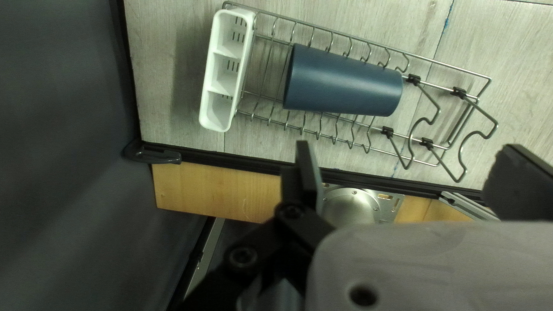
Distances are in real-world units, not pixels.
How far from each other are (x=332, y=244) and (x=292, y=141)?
467 mm

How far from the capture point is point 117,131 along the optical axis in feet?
1.707

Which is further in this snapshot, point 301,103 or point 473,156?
point 473,156

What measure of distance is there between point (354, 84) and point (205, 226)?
0.612 meters

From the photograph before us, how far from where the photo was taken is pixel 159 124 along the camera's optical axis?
55.7cm

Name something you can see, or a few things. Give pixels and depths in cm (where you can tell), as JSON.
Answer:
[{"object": "wire dish rack", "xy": [443, 67]}, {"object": "dark blue cup", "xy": [344, 82], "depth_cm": 39.8}, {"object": "white three-part cutlery holder", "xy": [229, 69], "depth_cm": 39.8}]

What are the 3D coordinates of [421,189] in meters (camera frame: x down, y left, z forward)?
(0.060, -0.262, 0.552)

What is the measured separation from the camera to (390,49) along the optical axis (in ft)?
1.448

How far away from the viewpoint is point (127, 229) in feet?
1.799

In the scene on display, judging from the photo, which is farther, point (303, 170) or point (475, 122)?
point (475, 122)

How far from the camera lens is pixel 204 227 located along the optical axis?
0.852 meters

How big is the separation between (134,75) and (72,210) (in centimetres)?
23.3

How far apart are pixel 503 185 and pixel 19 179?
17.49 inches

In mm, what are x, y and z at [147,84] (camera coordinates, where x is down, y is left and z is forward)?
(-120, 213, 522)

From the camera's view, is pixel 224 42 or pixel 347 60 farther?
pixel 347 60

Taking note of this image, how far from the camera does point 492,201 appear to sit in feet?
0.477

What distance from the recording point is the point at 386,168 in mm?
546

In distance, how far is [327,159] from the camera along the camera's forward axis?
1.805 ft
